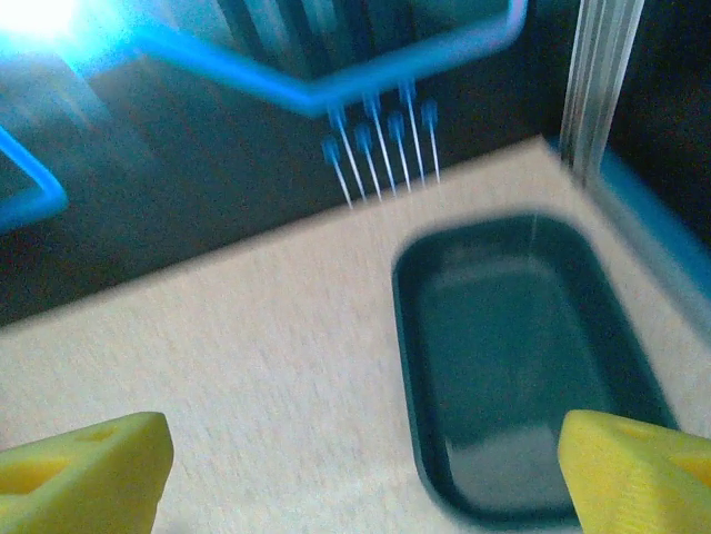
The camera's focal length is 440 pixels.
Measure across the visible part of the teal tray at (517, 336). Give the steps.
Real size ≈ 17.6 cm
Edge pixels: (410, 421), (627, 320)
Apparent size = √((627 − 410)² + (421 − 320)²) = 239 px
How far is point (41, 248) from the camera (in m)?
0.476
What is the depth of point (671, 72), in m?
0.364
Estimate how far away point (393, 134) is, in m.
0.465
